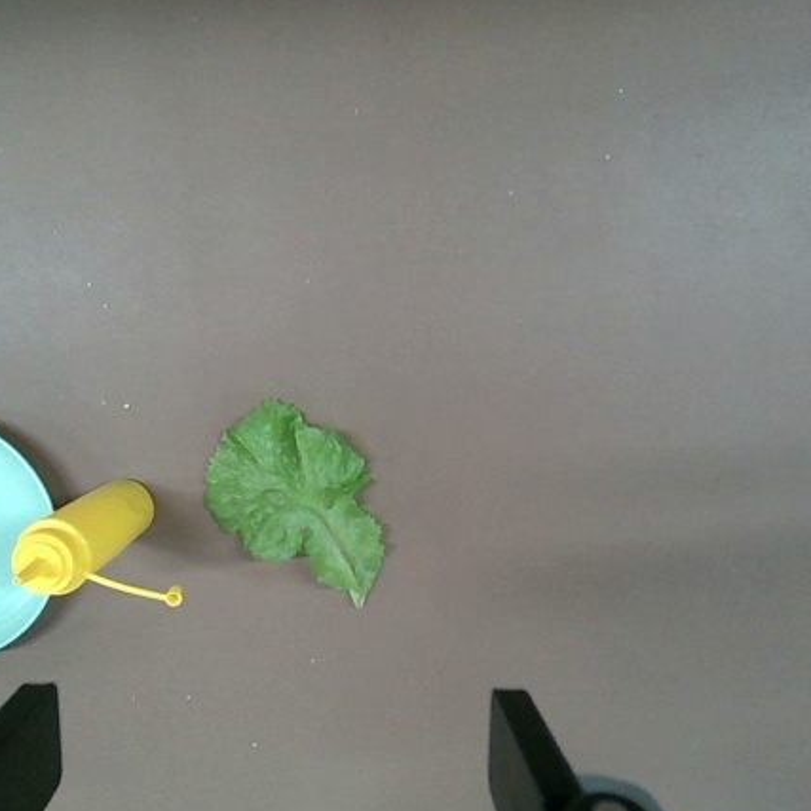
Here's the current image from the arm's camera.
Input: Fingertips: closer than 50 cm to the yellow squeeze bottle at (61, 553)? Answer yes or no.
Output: yes
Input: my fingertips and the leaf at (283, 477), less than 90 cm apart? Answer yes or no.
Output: yes
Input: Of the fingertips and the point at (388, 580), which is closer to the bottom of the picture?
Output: the fingertips
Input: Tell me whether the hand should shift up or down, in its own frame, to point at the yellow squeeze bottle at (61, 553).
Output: down
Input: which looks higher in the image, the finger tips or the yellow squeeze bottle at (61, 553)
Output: the yellow squeeze bottle at (61, 553)
